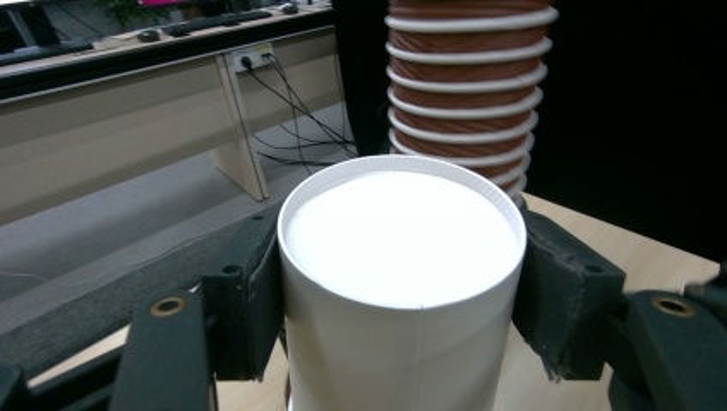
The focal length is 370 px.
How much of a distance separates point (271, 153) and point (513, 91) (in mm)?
1956

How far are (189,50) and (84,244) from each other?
4.032ft

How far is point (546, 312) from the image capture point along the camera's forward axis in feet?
0.241

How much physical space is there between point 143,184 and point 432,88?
7.393ft

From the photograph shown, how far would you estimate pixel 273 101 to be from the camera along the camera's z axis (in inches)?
62.76

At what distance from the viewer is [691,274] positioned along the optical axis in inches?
13.70

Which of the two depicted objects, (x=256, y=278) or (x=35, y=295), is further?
(x=35, y=295)

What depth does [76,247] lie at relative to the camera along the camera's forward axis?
1.628m

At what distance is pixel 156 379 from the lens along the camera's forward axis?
50 millimetres

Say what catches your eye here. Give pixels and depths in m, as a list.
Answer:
- upturned white cup (402, 283): 0.066 m

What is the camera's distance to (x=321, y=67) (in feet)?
5.438

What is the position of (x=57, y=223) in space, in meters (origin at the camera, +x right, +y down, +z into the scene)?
(-1.499, 0.086, 1.807)

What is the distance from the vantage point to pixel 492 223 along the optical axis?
81mm

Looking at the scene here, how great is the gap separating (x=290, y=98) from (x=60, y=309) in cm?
118.9

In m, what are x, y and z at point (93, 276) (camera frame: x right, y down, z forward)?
(-1.072, 0.280, 1.465)

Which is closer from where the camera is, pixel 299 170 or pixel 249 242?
pixel 249 242

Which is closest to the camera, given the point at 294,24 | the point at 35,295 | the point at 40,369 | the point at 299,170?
the point at 294,24

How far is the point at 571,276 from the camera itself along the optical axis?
0.219 ft
